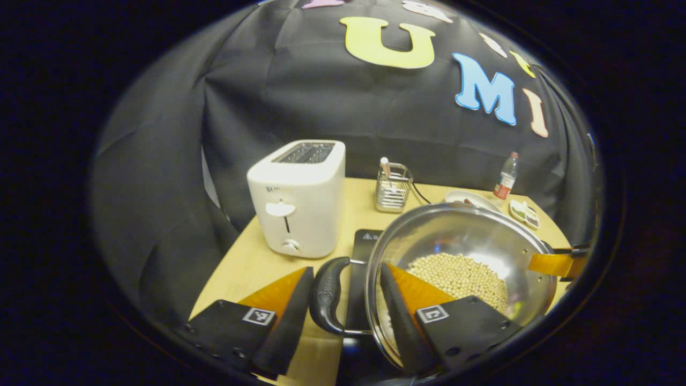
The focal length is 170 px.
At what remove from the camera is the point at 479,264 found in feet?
0.623

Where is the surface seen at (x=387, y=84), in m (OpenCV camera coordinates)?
(0.134, -0.376, 0.398)

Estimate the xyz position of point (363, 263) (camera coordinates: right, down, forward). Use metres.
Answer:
(0.030, 0.111, 0.225)

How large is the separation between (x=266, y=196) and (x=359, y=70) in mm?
476

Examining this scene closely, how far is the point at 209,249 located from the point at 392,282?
0.615 m

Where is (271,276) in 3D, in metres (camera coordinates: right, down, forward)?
(-0.121, 0.157, 0.244)

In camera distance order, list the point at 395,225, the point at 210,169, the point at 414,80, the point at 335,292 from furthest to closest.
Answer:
the point at 210,169, the point at 414,80, the point at 395,225, the point at 335,292

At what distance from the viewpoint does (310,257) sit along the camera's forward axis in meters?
0.281

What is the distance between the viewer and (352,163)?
557mm

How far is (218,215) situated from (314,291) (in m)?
0.648

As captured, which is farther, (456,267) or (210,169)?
(210,169)

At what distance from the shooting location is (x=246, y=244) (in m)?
0.303

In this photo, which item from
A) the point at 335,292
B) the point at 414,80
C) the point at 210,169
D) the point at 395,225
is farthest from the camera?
the point at 210,169

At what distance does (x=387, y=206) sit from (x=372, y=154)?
21.4 cm

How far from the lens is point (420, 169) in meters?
0.548

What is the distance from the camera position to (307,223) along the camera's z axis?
23.8 cm

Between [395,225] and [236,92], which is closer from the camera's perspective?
[395,225]

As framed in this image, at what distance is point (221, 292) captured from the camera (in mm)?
190

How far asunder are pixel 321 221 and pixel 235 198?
0.552 metres

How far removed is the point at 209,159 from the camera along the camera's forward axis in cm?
50.6

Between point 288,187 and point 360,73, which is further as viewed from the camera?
point 360,73

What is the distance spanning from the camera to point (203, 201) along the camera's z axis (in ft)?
1.549

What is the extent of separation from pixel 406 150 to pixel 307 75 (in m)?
0.415
